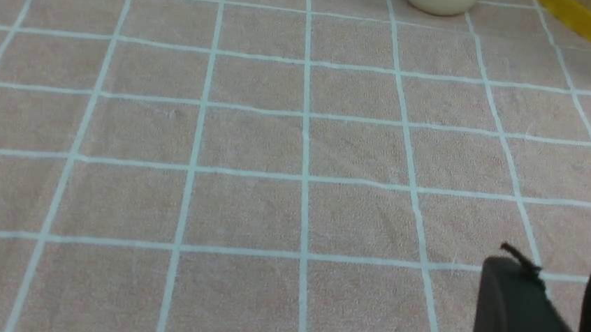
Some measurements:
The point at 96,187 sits twenty-six centimetres from the camera.
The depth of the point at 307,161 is twenty-eight centimetres.
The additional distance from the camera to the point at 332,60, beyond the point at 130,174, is seven centimetres.
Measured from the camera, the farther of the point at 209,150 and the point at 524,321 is the point at 209,150.
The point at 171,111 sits twenty-nine centimetres from the camera.
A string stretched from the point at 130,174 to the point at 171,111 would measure four centimetres.
